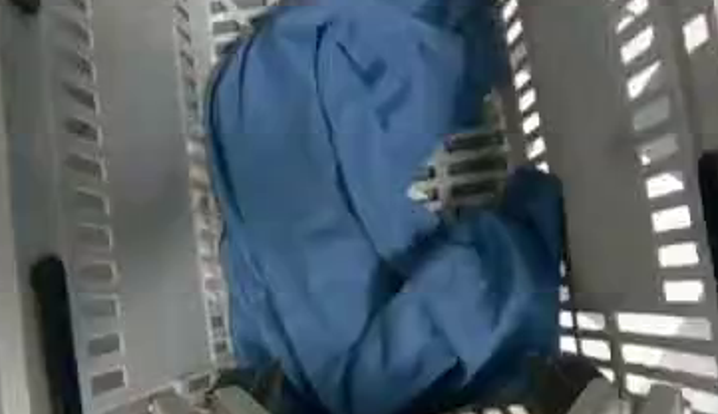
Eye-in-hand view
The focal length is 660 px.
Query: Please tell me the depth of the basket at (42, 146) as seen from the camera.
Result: Approximately 0.309m.
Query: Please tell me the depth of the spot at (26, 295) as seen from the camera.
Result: Approximately 0.278m.
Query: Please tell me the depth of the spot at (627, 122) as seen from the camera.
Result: Approximately 0.348m.
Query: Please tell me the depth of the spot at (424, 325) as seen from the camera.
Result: Approximately 0.438m.
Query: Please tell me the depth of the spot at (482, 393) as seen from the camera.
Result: Approximately 0.437m.
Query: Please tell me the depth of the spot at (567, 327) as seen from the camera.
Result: Approximately 0.454m.
